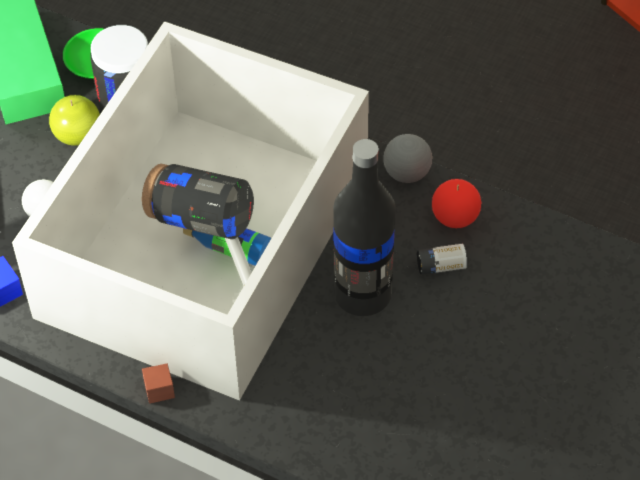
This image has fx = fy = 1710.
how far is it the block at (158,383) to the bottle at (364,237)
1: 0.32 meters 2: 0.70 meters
1: 0.32 meters
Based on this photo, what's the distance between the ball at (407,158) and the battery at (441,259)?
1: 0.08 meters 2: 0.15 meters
2: 0.15 meters
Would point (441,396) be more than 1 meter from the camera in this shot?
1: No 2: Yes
2: Yes
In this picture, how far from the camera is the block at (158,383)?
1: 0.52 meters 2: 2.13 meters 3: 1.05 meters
2: 2.13 meters
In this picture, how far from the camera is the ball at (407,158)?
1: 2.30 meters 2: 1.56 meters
1: 2.30 meters
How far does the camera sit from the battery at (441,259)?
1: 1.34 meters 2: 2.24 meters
2: 2.24 meters
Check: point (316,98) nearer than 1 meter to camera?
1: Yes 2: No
2: No
